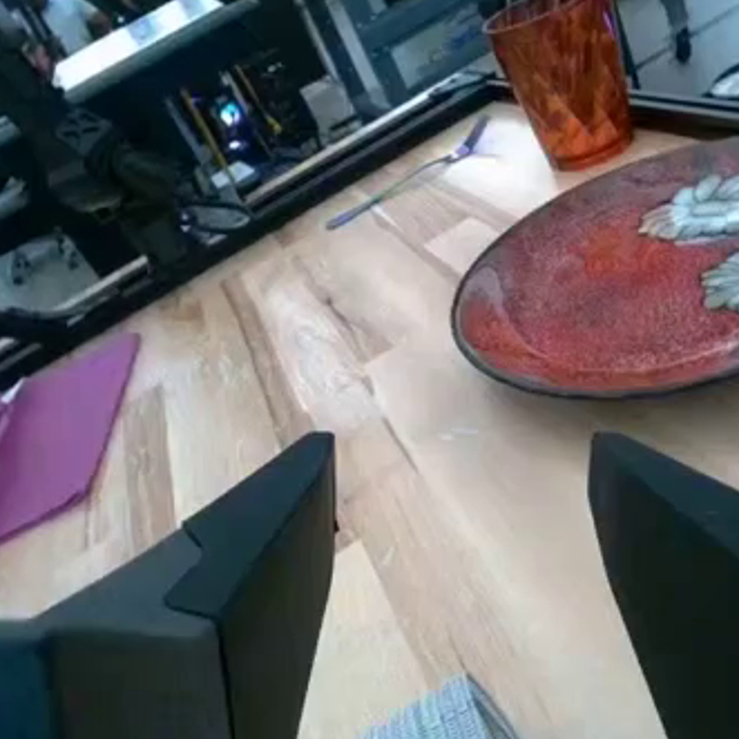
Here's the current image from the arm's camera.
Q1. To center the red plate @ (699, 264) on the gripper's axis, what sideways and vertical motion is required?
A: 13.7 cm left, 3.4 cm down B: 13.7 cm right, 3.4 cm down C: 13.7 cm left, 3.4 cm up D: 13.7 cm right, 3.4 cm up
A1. B

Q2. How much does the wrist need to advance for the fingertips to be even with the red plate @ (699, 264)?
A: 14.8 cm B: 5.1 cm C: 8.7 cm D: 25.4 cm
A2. D

